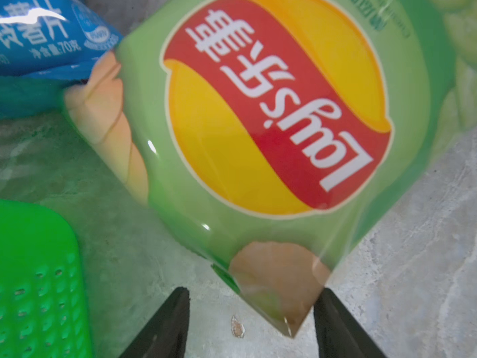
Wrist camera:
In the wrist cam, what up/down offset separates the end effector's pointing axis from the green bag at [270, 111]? Up: 6.8 cm.
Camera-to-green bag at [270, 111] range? 8.1 cm.
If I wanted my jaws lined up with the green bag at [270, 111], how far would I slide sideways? Right: 0.5 cm.
